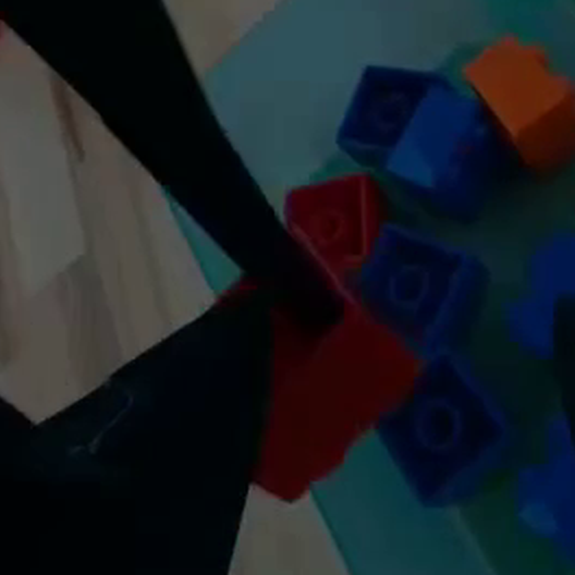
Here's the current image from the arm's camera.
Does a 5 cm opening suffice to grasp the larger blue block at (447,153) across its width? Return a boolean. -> True
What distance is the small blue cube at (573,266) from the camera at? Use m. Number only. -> 0.186
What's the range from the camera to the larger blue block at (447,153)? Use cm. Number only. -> 21.6
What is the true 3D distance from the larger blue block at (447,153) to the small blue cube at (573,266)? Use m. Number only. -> 0.053
